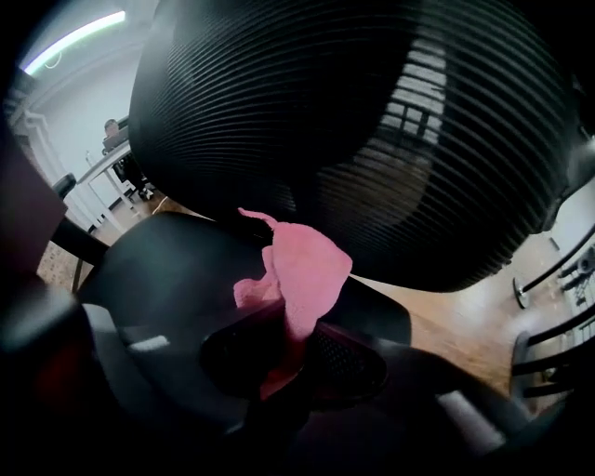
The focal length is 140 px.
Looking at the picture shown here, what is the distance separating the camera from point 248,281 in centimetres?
11.9

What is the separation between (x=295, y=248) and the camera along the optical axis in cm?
11.2

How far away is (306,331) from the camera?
0.093 m

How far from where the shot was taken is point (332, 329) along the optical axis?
2.95 inches

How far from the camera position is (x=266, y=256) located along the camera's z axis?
0.396 feet

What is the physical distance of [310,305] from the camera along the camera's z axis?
0.098 metres

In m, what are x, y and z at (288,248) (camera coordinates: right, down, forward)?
(-0.008, 0.012, 0.113)

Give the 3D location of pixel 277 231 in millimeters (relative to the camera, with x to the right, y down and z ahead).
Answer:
(-18, -2, 116)

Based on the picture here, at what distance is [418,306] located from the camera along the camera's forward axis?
0.465 m

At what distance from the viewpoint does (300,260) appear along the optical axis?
0.109 meters

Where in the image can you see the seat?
(177, 270)
